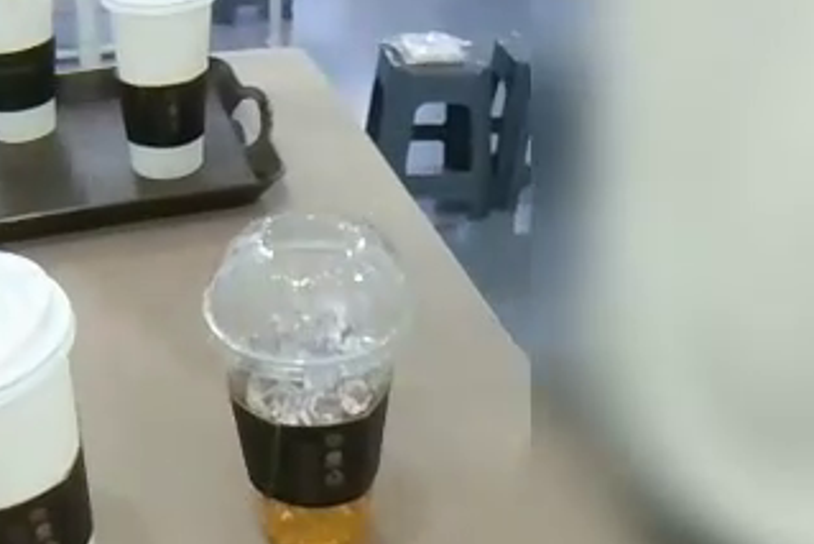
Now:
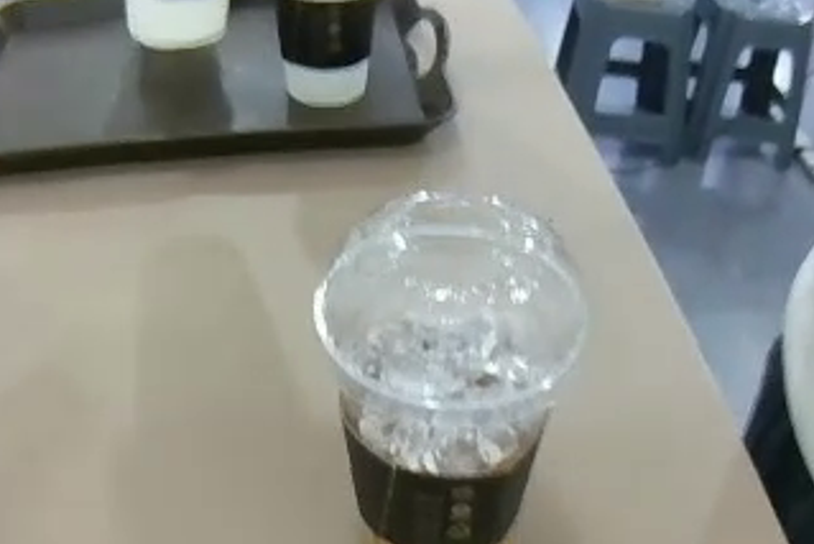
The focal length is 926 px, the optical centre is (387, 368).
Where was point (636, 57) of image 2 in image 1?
[440, 120]
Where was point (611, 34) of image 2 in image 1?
[415, 100]
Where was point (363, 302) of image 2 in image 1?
[242, 298]
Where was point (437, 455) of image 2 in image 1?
[310, 411]
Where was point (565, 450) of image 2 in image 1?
[410, 430]
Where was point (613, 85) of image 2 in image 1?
[421, 148]
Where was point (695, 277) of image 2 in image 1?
[517, 317]
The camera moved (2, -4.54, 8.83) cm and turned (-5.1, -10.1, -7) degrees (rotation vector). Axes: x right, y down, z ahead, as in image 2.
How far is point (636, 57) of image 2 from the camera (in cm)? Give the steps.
Same point in image 1: (440, 120)
Lens distortion: too large to triangulate
Depth ≈ 227.9 cm
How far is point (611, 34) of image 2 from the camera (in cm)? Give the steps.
Same point in image 1: (415, 100)
Lens distortion: too large to triangulate
Depth ≈ 205.8 cm
